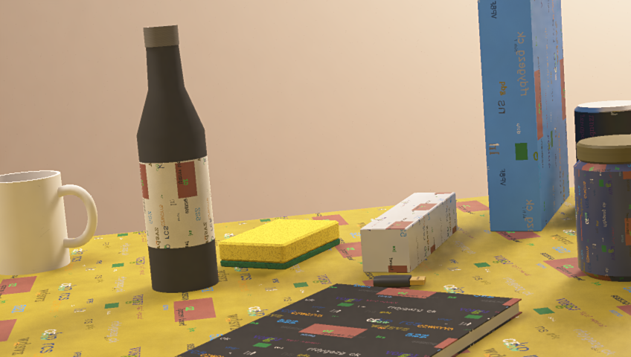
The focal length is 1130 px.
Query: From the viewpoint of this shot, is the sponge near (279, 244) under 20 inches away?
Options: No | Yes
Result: No
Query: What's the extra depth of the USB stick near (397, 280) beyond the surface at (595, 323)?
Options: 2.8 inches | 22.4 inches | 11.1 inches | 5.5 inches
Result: 5.5 inches
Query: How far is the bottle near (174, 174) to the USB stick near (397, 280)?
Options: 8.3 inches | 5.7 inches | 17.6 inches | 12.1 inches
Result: 8.3 inches
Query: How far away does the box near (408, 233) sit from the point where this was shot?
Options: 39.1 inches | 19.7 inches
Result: 39.1 inches
